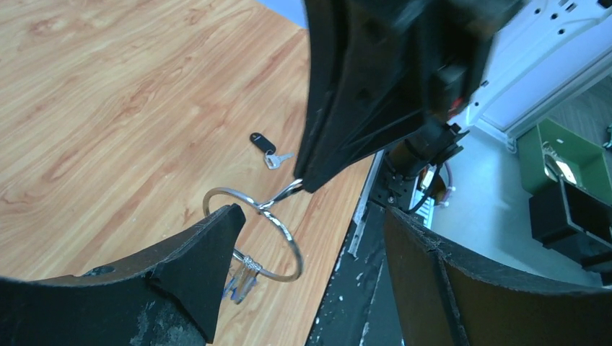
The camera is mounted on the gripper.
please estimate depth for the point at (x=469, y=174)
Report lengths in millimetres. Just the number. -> 633
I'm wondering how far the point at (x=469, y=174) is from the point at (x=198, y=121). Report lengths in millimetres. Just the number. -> 525
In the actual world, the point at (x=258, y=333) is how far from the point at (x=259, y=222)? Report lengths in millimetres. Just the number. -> 137
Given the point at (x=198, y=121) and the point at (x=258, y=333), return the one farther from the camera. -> point at (x=198, y=121)
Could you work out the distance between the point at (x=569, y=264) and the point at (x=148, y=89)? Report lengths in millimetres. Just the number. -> 812
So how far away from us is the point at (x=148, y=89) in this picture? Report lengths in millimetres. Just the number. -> 476
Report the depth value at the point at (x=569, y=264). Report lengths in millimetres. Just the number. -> 589
